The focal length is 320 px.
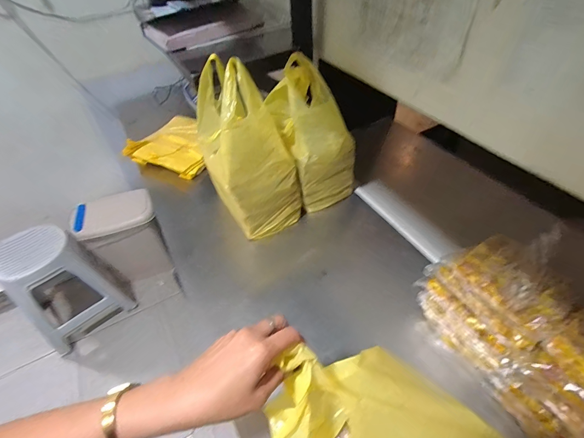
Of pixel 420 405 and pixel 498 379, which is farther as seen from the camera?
pixel 498 379

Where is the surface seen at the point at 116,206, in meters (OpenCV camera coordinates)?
(-0.733, -0.054, 1.327)

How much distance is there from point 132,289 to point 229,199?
1.116 m

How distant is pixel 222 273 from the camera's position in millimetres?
700

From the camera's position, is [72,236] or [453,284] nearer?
[453,284]

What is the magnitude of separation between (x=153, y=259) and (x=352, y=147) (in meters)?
1.298

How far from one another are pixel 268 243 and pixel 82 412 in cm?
49.9

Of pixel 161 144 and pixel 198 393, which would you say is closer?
pixel 198 393

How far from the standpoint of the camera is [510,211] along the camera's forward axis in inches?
30.81

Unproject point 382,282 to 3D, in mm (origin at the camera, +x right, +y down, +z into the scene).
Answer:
(192, 135, 677)

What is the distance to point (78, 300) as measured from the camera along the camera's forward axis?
5.284ft

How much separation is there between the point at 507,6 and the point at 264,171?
1.451 feet

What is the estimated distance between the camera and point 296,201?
2.398 feet

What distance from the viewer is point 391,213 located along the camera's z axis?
80.2cm

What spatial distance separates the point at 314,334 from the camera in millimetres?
589

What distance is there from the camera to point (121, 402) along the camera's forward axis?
27.5 centimetres

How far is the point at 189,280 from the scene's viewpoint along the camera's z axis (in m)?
0.693

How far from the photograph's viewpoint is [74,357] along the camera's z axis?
1.447 metres

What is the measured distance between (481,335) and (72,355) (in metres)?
1.661

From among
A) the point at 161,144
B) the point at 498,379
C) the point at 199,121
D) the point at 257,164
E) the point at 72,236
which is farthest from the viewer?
the point at 72,236

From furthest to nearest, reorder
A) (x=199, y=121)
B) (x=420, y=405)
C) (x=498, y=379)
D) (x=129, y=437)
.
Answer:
(x=199, y=121) > (x=498, y=379) > (x=420, y=405) > (x=129, y=437)

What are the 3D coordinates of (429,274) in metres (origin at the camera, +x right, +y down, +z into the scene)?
(0.230, 0.093, 0.534)

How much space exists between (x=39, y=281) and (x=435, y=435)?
4.599 feet
